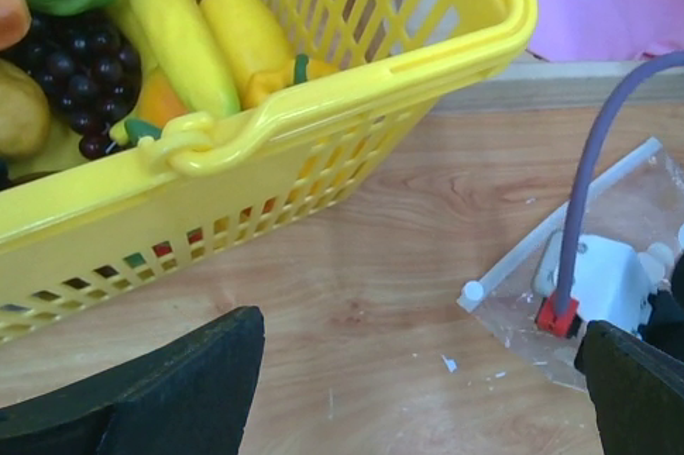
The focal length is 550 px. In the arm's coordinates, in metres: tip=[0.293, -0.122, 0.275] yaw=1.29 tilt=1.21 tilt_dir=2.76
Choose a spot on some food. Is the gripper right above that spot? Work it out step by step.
Food: at (6, 107)
Where the gripper would land: (324, 395)
Error right in the image ≈ -0.206 m
Error up in the image ≈ 0.151 m
Image right, in the arm's axes = (cos(yaw), sin(yaw)) = (cos(1.29), sin(1.29)) = (0.277, 0.961)
Image up, in the arm's axes = (-sin(yaw), cos(yaw)) = (-0.961, 0.277)
Move = error right × image right + error up × image up = -0.206 × (0.277, 0.961) + 0.151 × (-0.961, 0.277) = (-0.202, -0.156) m
Goal = tip + move = (0.293, -0.122) + (-0.202, -0.156) = (0.091, -0.278) m
Length of the move = √((-0.202)² + (-0.156)²) = 0.255 m
Lined up (within 0.02 m)? 0.255 ≥ 0.02, so no
